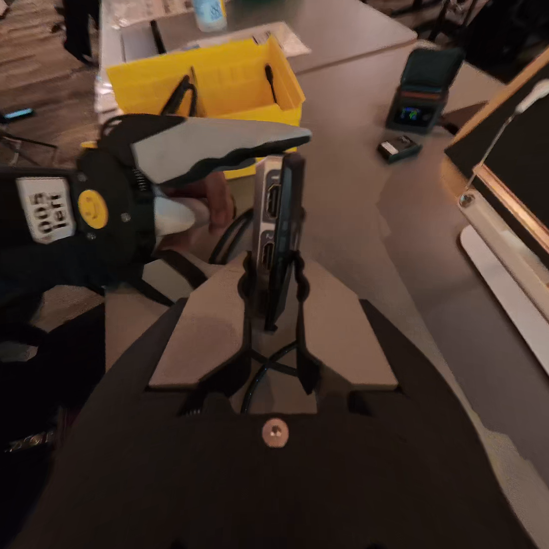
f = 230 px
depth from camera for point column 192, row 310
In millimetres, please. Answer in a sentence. Its depth is about 88 millimetres.
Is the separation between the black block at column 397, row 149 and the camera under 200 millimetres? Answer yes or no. no
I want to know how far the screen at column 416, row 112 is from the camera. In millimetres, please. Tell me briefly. 368 millimetres from the camera.
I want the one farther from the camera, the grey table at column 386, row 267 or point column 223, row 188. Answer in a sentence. The grey table at column 386, row 267 is deeper.
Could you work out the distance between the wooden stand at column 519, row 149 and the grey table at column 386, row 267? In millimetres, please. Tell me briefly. Straight line: 148 millimetres.
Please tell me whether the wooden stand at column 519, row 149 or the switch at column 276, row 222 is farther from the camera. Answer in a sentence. The wooden stand is deeper.
